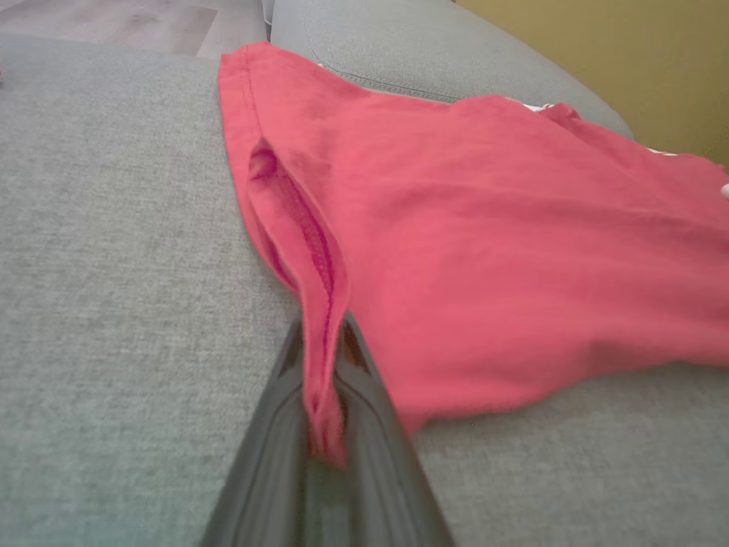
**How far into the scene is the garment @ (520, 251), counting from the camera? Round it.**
15cm.

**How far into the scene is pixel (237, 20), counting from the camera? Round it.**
177cm.

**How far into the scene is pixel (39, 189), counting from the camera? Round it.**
11cm.

